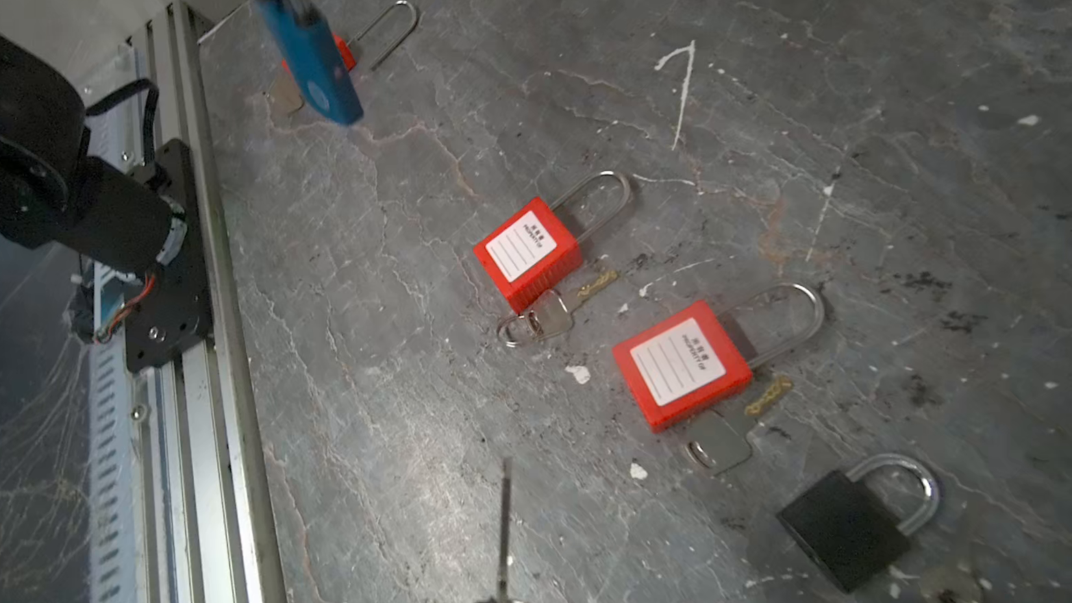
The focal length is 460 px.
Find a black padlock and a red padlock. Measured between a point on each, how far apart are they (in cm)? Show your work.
Black padlock: pixel (840, 525), depth ≈ 17.1 cm
Red padlock: pixel (681, 362), depth ≈ 19.8 cm
Offset in the image plane ≈ 7.4 cm
Depth offset = 19.8 - 17.1 = 2.7 cm
Total distance = √(offset in the image plane² + depth offset²) = √(7.4² + 2.7²) = 7.9 cm
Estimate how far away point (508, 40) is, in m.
0.318
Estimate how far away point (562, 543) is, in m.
0.211
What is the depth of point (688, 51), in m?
0.267
